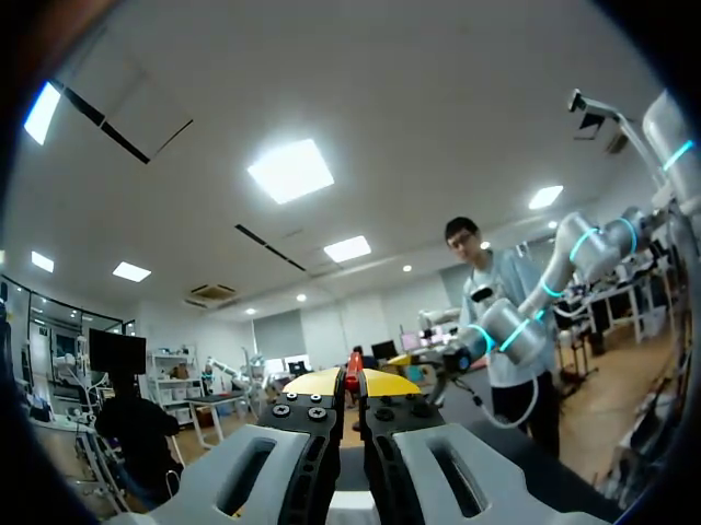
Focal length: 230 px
Can you measure the spot at pixel (445,102) to the spot at pixel (528,166)?
[A] 6.2 ft
[B] 8.6 ft
A
Which one is closer to the lens, the spot at pixel (192,433) or the spot at pixel (354,167), in this image?
[A] the spot at pixel (354,167)
[B] the spot at pixel (192,433)
A
From this vantage point, how far off is the spot at pixel (225,283)?
[A] 17.1 ft
[B] 11.6 ft
B
What depth would a depth sensor at the camera report for the spot at pixel (528,166)?
[A] 4.1 ft
[B] 7.5 ft
[C] 1.3 ft
[D] 2.3 ft
B
How far is the spot at pixel (445,102) from where the picture was taken?
[A] 32.3 ft
[B] 16.8 ft
[C] 4.6 ft
[D] 8.7 ft
C
Is the spot at pixel (176,313) at less than 7 ft from the camera?
[A] No
[B] Yes
A
please estimate depth for the spot at pixel (237,193)
[A] 3.1 ft
[B] 23.5 ft
[C] 6.0 ft
[D] 11.9 ft
C
